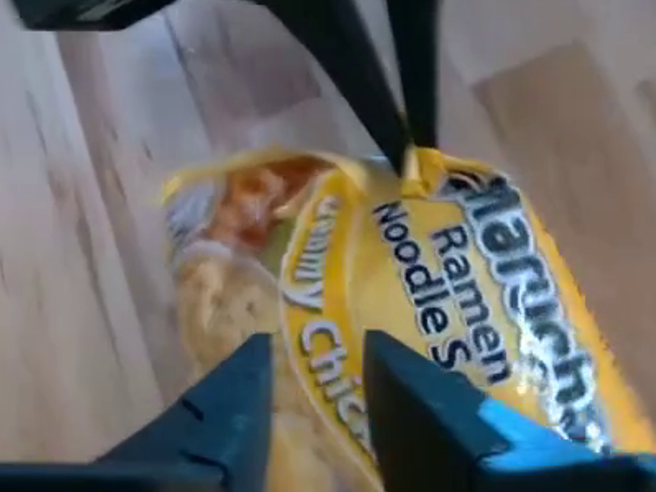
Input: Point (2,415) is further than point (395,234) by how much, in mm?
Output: 27 mm
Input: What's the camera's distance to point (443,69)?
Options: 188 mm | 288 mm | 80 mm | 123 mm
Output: 188 mm
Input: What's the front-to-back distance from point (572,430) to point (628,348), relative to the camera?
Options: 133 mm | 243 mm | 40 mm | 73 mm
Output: 40 mm
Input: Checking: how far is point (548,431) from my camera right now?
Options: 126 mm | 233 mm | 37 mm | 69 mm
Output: 69 mm
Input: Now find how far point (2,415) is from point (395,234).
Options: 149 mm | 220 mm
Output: 149 mm
